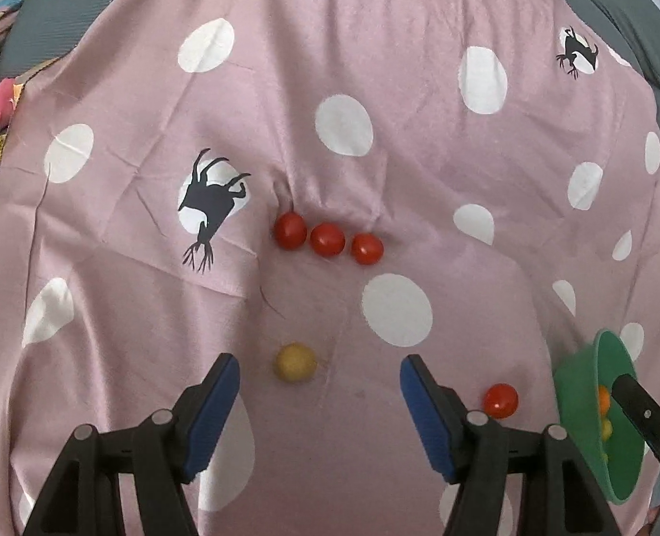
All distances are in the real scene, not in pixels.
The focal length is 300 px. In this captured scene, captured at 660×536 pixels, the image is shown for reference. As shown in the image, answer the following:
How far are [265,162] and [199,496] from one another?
0.808ft

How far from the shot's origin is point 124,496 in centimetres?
10.1

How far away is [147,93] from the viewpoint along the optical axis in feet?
0.73

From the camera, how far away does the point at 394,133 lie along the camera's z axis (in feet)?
0.94

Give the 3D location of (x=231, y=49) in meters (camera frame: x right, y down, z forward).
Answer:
(-0.097, -0.221, 0.223)

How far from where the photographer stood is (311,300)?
8.79 inches

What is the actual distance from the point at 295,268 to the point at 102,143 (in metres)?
0.24

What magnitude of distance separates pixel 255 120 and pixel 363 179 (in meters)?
0.11

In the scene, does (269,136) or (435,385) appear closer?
(435,385)

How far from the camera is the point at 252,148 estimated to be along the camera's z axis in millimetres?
243

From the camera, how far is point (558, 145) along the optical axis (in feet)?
0.79

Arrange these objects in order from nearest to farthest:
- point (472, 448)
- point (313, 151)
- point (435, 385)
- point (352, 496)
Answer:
point (472, 448) < point (435, 385) < point (352, 496) < point (313, 151)

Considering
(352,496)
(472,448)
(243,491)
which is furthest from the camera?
(352,496)

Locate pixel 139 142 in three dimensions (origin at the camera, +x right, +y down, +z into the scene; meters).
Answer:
(-0.184, -0.126, 0.224)

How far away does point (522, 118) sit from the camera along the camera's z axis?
9.26 inches

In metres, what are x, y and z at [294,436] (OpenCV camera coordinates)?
(-0.022, 0.104, 0.159)

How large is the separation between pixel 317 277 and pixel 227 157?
0.13 m

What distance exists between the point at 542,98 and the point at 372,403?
0.34 meters

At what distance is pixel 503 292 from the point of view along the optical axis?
0.898ft

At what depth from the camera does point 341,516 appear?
133 millimetres

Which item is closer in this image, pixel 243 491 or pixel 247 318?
pixel 243 491

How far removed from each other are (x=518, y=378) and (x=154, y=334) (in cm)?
30.8

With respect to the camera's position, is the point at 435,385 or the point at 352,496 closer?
the point at 435,385
